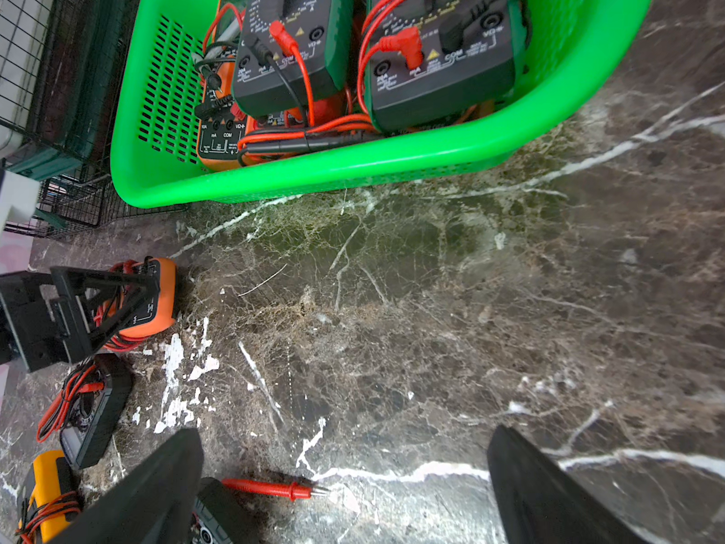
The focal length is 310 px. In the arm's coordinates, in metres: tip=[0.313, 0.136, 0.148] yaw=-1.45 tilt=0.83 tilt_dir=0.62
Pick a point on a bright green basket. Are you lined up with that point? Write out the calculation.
Bright green basket: pixel (584, 31)
Where the gripper would land, going straight down: (436, 397)
Error right in the image ~ 0.087 m
Error up in the image ~ 0.144 m
Image right, in the arm's axes = (cos(yaw), sin(yaw)) = (cos(-1.45), sin(-1.45)) = (0.121, -0.993)
Image up, in the arm's axes = (-sin(yaw), cos(yaw)) = (0.993, 0.121)
Move = error right * image right + error up * image up = 0.087 * (0.121, -0.993) + 0.144 * (0.993, 0.121) = (0.154, -0.069) m
New position = tip + move = (0.313, 0.136) + (0.154, -0.069) = (0.467, 0.067) m
Length of the move = sqrt(0.154**2 + (-0.069)**2) = 0.169 m
Lined up (within 0.02 m)? 0.169 >= 0.02, so no
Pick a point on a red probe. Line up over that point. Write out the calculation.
Red probe: pixel (294, 492)
Where the gripper would land, going straight down: (436, 397)
Error right in the image ~ -0.116 m
Error up in the image ~ -0.075 m
Image right, in the arm's axes = (cos(yaw), sin(yaw)) = (cos(-1.45), sin(-1.45)) = (0.121, -0.993)
Image up, in the arm's axes = (-sin(yaw), cos(yaw)) = (0.993, 0.121)
Move = error right * image right + error up * image up = -0.116 * (0.121, -0.993) + (-0.075) * (0.993, 0.121) = (-0.089, 0.106) m
New position = tip + move = (0.313, 0.136) + (-0.089, 0.106) = (0.224, 0.242) m
Length of the move = sqrt((-0.089)**2 + 0.106**2) = 0.138 m
Lined up before moving (within 0.02 m)? 0.138 >= 0.02, so no
